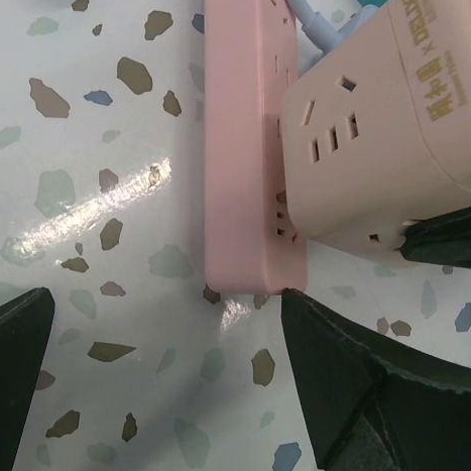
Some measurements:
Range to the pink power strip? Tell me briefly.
It's about 13.8 cm away.
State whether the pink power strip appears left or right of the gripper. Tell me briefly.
I'd say right.
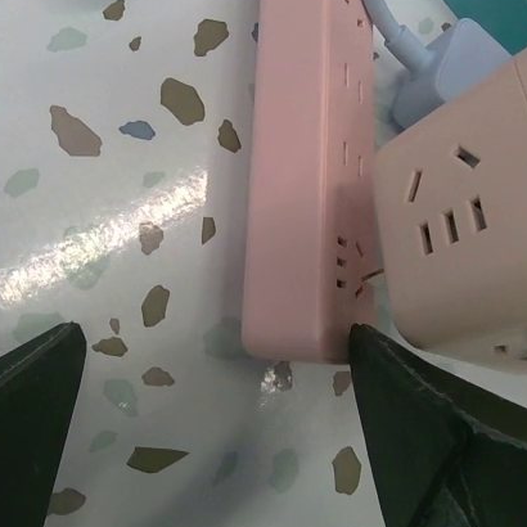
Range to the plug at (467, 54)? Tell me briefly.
It's about 19.2 cm away.
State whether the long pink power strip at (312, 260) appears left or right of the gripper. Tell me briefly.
I'd say right.
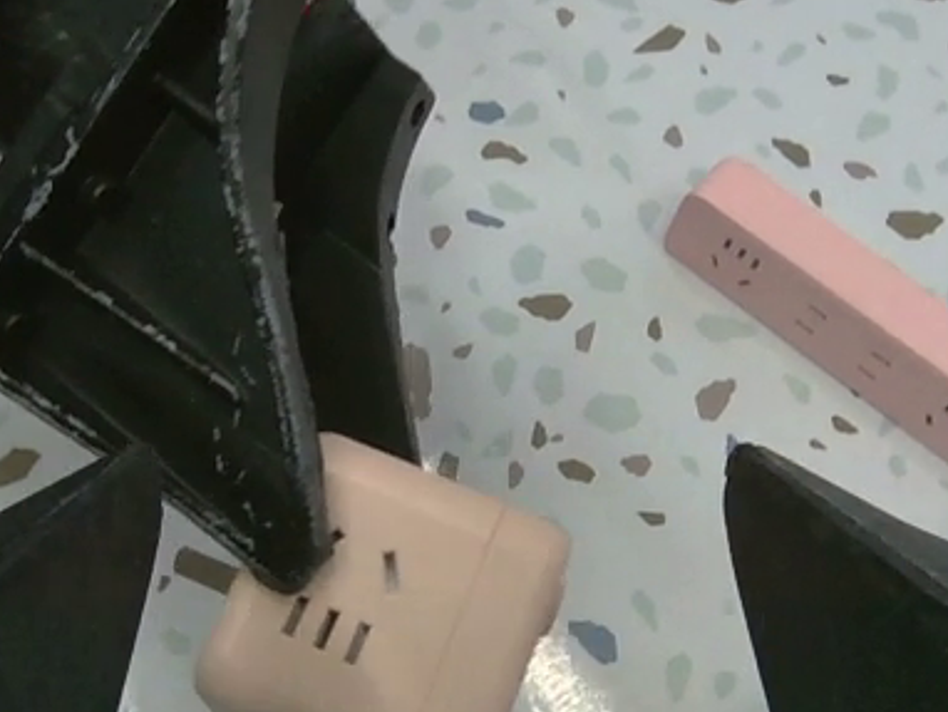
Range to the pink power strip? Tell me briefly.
It's about 34.2 cm away.
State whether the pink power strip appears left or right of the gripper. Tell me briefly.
I'd say right.
